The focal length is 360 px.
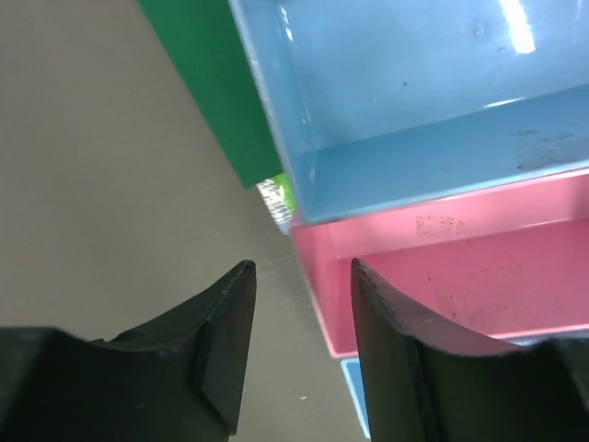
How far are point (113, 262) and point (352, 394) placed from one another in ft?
0.650

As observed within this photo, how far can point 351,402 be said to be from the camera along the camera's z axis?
0.283m

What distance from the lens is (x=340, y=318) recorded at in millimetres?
177

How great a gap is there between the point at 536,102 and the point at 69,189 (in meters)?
0.286

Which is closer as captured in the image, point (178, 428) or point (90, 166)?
point (178, 428)

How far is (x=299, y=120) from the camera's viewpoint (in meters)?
0.153

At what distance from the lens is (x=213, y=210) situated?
242 millimetres

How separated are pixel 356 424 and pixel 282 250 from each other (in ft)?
0.539

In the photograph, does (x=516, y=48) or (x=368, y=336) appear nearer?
(x=368, y=336)

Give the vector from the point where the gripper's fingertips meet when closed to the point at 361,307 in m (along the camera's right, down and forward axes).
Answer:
(0.020, 0.009, -0.030)

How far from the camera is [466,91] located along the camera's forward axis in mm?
161

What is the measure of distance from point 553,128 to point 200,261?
0.713 feet

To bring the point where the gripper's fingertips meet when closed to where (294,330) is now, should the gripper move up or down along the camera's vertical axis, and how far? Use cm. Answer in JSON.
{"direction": "down", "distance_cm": 6.1}

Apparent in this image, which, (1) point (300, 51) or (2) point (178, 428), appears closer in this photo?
(2) point (178, 428)

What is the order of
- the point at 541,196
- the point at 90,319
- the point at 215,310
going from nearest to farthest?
the point at 215,310 → the point at 541,196 → the point at 90,319

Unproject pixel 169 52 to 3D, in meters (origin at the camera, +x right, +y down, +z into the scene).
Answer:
(-0.059, -0.077, 0.163)

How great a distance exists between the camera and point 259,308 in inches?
10.38

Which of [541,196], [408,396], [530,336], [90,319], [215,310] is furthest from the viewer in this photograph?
[90,319]

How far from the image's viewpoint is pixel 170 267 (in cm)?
26.3

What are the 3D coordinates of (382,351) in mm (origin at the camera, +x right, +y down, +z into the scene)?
(20, 32, 87)

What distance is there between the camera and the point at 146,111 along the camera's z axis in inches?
8.86

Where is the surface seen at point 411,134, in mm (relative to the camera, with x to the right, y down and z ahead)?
(51, -39, 163)

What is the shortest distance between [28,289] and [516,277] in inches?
13.78

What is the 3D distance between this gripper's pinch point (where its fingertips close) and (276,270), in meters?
0.104

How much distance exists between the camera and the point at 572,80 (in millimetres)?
154

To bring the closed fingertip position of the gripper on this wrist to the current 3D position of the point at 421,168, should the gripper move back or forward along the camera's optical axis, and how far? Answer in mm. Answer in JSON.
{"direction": "back", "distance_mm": 18}

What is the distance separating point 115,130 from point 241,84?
0.113 meters
